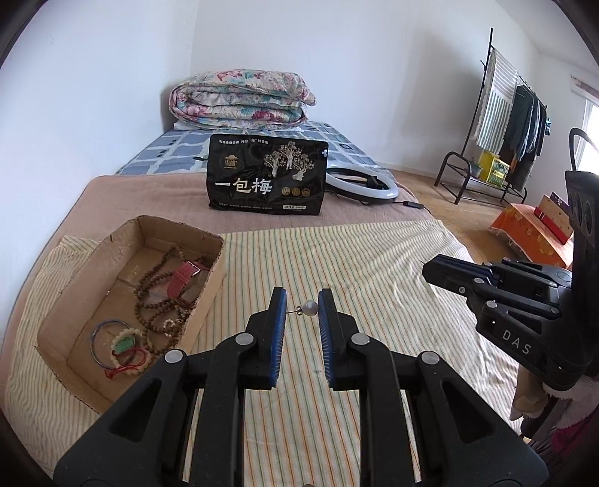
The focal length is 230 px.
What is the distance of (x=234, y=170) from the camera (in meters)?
0.420

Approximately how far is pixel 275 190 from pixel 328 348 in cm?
39.6

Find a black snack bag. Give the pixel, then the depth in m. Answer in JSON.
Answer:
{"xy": [268, 174], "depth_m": 0.438}

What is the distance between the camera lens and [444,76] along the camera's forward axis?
53.26 inches

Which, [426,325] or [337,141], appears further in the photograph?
[337,141]

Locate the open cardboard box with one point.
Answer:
[86,281]

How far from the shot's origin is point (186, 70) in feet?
3.466

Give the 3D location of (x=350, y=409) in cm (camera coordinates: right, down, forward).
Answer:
(5.4, 18.6, 19.4)

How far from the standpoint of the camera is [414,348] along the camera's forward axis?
26.2cm

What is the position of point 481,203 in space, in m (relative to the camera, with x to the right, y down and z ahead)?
(1.828, -0.327, 1.787)

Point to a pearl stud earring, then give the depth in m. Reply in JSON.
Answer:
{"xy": [310, 308], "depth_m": 0.122}

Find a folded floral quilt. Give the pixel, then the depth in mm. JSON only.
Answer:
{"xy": [242, 99], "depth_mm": 971}

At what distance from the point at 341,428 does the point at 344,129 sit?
70.83 inches

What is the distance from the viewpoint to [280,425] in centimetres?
17.3

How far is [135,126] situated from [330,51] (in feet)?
4.381

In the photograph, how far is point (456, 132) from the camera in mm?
1712

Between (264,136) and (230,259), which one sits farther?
(264,136)

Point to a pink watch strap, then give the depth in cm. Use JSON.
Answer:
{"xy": [182, 279], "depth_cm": 22.7}

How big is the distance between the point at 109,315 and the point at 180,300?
115mm

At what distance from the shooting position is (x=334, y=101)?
147.3 cm

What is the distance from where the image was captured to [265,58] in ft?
3.914

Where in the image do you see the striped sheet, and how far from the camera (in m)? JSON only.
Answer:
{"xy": [374, 270], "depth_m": 0.372}

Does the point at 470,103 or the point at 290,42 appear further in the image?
the point at 470,103
